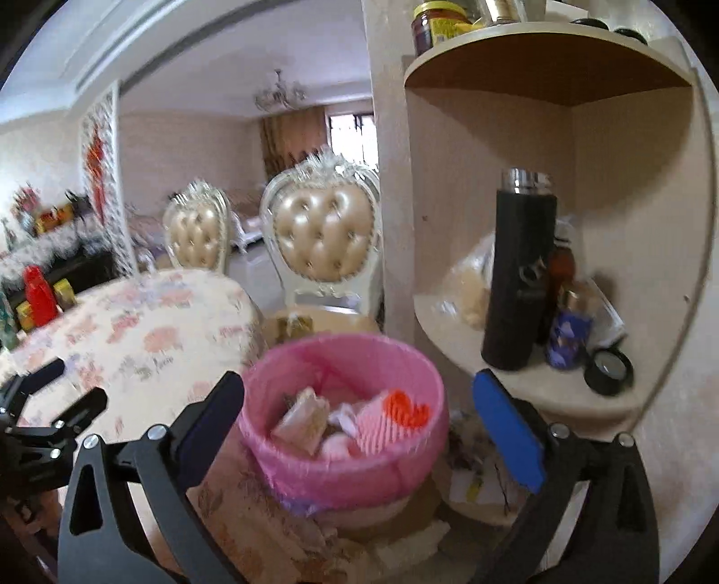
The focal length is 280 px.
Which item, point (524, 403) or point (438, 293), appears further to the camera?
point (438, 293)

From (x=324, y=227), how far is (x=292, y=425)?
82.0cm

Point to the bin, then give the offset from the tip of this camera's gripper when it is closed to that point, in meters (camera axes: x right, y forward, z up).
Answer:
(342, 472), offset (-0.016, 0.068, -0.111)

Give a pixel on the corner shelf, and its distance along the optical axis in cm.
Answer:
[517,386], 25.5 cm

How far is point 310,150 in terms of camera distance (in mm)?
4988

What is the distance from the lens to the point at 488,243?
350 millimetres

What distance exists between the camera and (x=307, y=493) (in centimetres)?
21.6

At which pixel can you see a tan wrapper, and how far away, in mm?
[301, 418], 312 mm

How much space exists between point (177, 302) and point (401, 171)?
0.61 meters

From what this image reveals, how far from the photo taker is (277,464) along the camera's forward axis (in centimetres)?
21.1

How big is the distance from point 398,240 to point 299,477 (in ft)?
1.26

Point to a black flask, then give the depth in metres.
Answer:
(517, 278), 0.232 metres

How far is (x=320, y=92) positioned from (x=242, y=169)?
228.9 cm

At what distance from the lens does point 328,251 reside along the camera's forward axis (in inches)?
40.70

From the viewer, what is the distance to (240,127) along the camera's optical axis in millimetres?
4597

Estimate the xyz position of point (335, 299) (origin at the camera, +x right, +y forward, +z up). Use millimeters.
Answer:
(-99, 1130, -18)

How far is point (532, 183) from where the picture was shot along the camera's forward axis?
7.72 inches

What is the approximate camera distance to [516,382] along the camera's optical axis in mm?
261

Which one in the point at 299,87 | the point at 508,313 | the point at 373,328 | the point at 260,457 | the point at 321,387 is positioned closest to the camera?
the point at 260,457

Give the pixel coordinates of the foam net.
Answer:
(395, 413)

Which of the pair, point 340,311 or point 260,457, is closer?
point 260,457

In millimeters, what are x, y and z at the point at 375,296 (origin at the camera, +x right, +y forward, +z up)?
(64, 1081, -5)
